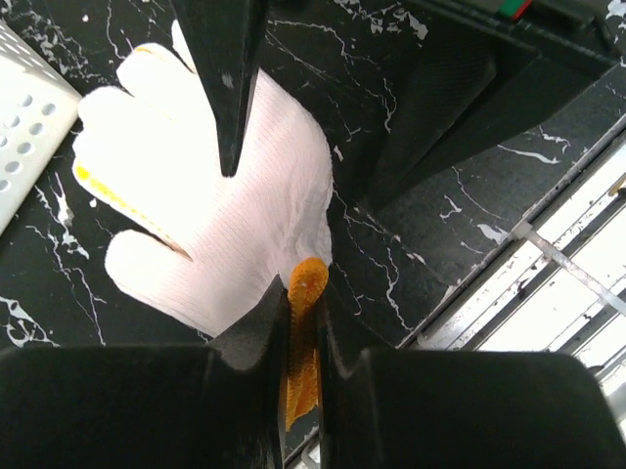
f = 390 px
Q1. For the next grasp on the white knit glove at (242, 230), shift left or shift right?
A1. From what I can see, left.

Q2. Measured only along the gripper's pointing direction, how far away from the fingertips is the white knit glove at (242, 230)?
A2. Roughly 5.0cm ahead of the tips.

